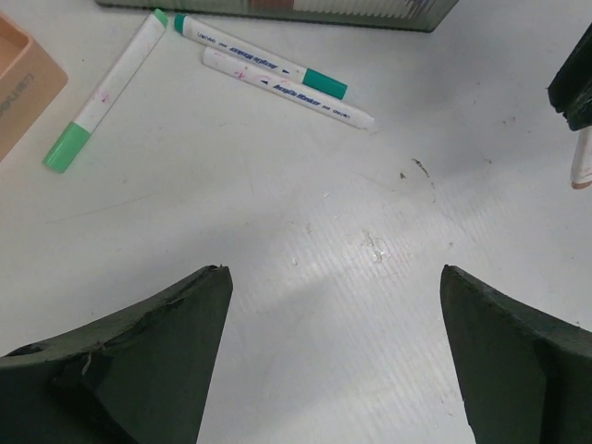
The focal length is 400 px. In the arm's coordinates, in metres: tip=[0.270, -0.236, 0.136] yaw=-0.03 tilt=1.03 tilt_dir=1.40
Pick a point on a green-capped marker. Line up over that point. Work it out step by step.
Green-capped marker: pixel (106, 88)
Going straight down, the gripper lands at: (293, 278)
Offset right in the picture ≈ -0.121 m
Offset up in the picture ≈ 0.116 m
Picture right, in the arm's axes = (cos(yaw), sin(yaw)) = (cos(-0.03), sin(-0.03)) = (1.000, -0.030)
Picture up, in the arm's axes = (-sin(yaw), cos(yaw)) = (0.030, 1.000)
Move = offset right * picture right + offset up * picture up = -0.121 * (1.000, -0.030) + 0.116 * (0.030, 1.000) = (-0.118, 0.120) m
Target = tip + move = (0.270, -0.236) + (-0.118, 0.120) = (0.152, -0.116) m
Length of the move = sqrt((-0.118)^2 + 0.120^2) = 0.168 m
Lined up before moving (within 0.02 m)? 0.168 >= 0.02, so no
